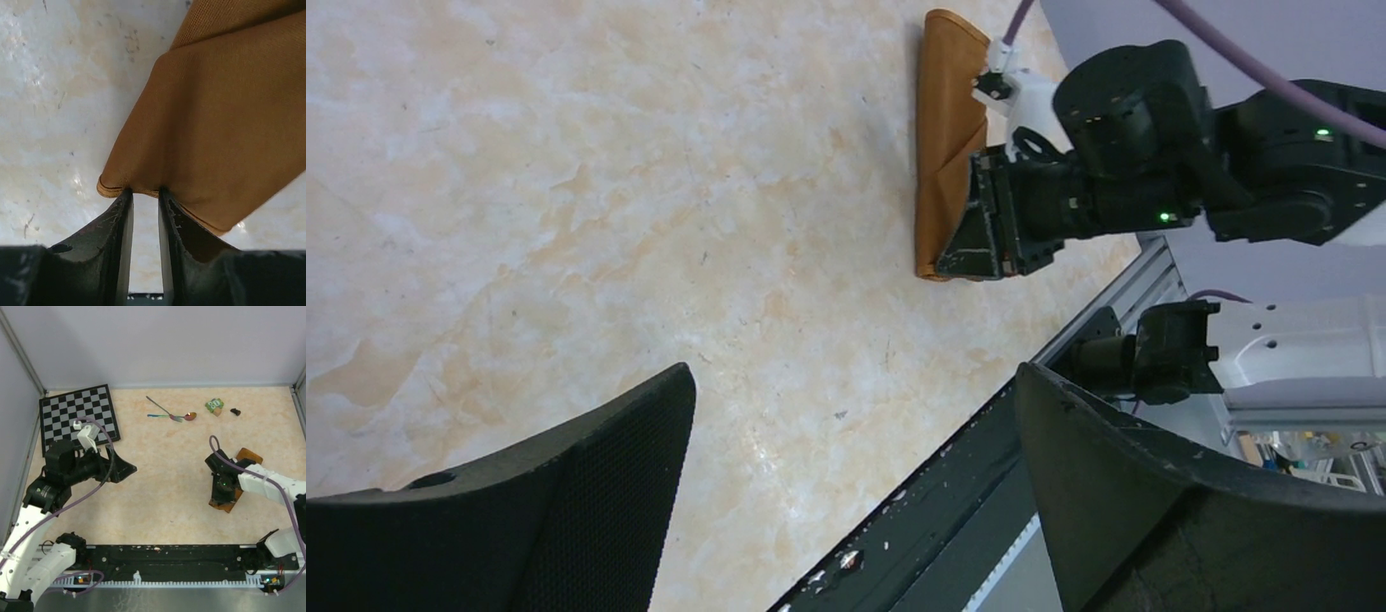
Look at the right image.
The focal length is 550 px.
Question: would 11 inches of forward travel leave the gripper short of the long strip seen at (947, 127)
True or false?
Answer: true

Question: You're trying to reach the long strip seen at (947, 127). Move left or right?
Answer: My answer: right.

